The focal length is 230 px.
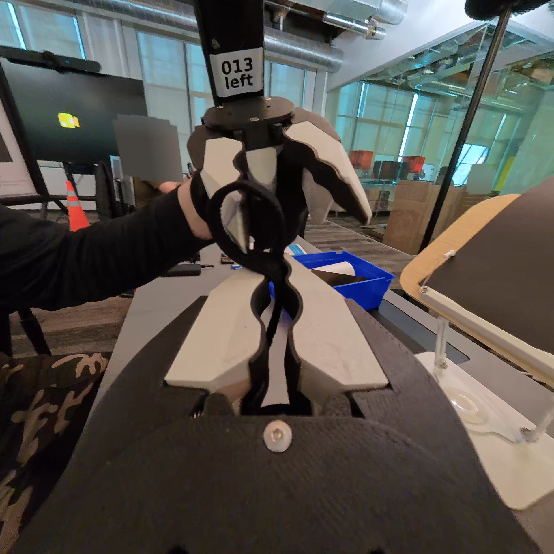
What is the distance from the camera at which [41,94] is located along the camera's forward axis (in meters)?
2.61

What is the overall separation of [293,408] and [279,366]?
90mm

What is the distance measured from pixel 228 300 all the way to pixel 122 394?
0.04 metres

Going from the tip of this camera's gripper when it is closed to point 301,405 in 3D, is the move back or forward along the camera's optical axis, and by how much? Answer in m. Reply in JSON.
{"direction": "forward", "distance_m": 0.214}

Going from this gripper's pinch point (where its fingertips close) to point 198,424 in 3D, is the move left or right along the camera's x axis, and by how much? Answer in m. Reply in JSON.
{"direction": "left", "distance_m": 0.018}

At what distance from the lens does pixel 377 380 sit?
65 millimetres

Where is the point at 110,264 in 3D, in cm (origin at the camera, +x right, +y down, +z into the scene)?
(-23.1, -1.7, 32.2)

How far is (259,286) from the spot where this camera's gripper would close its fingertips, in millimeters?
55

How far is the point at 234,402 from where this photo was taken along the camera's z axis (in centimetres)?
7.3

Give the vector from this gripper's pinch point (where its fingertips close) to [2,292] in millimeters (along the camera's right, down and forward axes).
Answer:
(-361, 35, 153)

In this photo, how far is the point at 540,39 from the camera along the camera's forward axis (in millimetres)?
2485

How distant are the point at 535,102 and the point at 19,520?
566.0cm

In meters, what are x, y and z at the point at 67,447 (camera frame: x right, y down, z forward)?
(-0.311, 0.252, 0.345)

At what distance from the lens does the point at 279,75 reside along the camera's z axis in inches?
177.67

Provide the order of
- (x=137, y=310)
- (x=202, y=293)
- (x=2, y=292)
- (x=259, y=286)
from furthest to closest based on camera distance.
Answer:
1. (x=202, y=293)
2. (x=137, y=310)
3. (x=2, y=292)
4. (x=259, y=286)

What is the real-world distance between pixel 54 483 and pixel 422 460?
479mm

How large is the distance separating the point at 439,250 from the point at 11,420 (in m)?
0.71

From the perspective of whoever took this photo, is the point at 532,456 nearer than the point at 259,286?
No

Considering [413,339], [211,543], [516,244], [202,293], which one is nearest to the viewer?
[211,543]

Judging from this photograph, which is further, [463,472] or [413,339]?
[413,339]

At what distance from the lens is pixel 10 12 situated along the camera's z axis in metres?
3.24

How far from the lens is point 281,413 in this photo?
0.35m

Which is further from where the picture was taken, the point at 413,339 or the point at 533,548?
the point at 413,339

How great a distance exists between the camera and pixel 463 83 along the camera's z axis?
4.21m

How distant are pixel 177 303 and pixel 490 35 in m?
4.24

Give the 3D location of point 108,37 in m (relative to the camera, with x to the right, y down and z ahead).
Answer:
(-2.459, -3.479, 3.382)

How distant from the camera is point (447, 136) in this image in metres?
4.84
